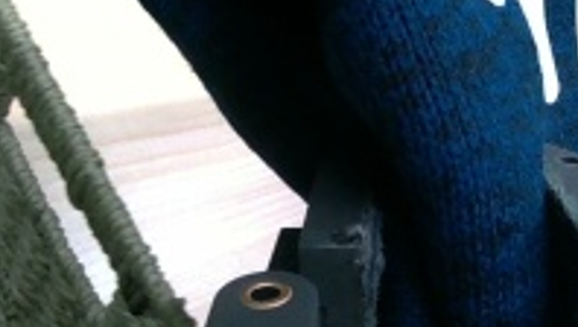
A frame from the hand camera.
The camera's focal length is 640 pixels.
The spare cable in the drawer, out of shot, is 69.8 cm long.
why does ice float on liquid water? Ice is less dense than liquid water because its molecules sit in a more open crystal structure.
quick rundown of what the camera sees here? A blue and black knitted fabric fills much of the right side, with dark gripper parts in front of it. On the left is an olive green, ribbed, cord-like textile. Behind them is a pale surface with a wood-grain look, very bright in places.
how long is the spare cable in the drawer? The spare cable is 69.8 cm long.
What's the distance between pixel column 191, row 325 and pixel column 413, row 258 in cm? Approximately 10.2 cm
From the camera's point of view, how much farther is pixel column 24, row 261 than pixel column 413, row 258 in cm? Approximately 16.5 cm
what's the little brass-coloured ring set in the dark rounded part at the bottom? a metal eyelet or bushing
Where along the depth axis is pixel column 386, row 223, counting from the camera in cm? Approximately 9.0 cm
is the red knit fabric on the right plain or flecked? The knit on the right is blue rather than red, and it has dark flecks.
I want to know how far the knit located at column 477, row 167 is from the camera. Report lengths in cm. Approximately 7.9 cm
